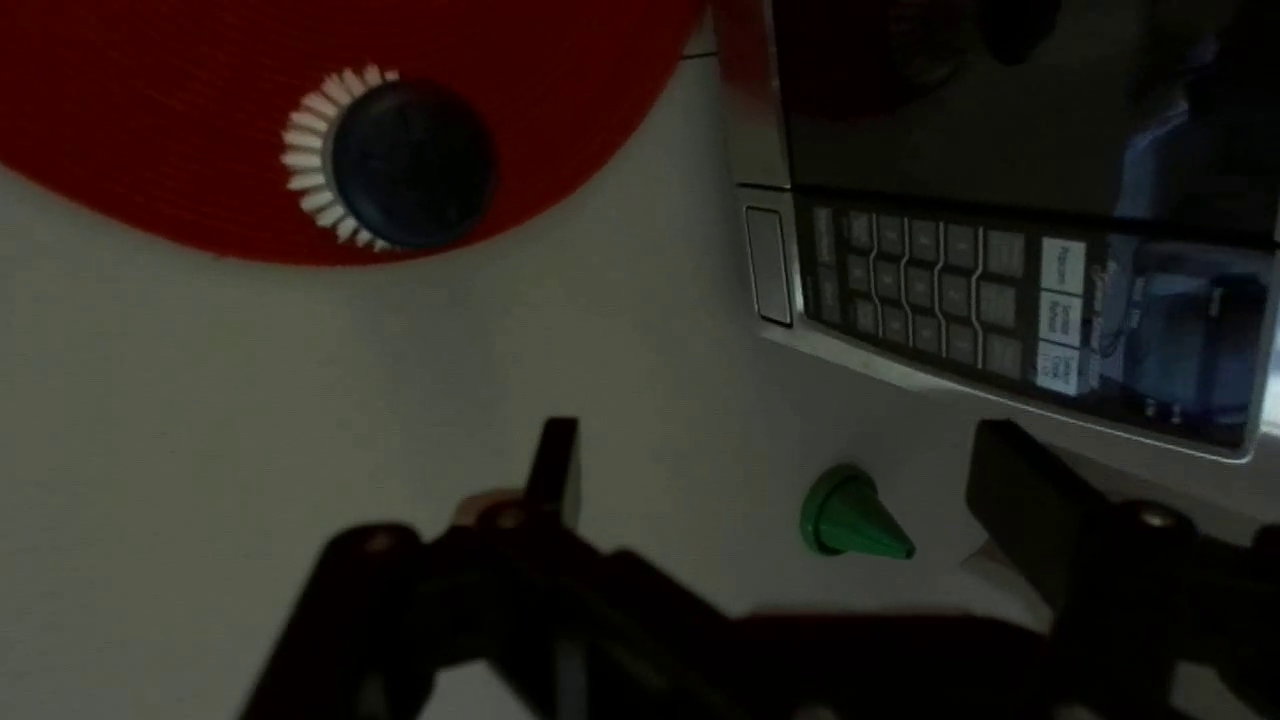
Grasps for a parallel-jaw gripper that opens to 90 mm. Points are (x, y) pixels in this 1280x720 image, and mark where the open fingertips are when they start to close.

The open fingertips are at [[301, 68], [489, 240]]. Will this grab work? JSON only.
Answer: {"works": true}

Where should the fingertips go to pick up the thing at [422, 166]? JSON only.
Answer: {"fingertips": [[391, 268], [416, 52]]}

